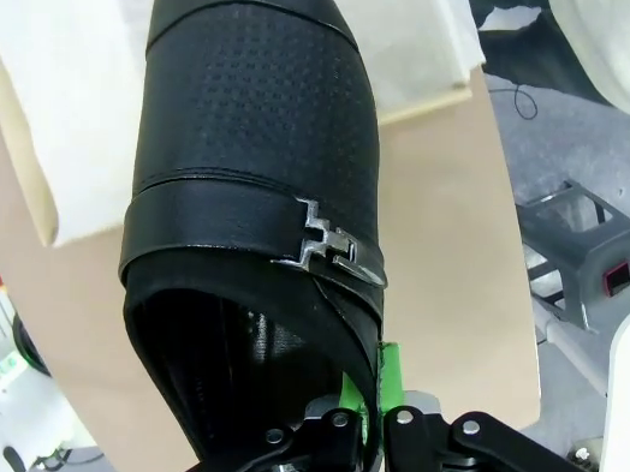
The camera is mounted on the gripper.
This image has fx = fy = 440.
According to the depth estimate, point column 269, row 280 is 10 cm from the camera.
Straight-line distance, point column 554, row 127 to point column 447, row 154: 108 cm.
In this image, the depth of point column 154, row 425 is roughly 50 cm.
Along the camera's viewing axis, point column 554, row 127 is 122 cm out.
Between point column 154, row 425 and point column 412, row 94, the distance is 49 cm.
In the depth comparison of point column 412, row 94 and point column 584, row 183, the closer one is point column 412, row 94.
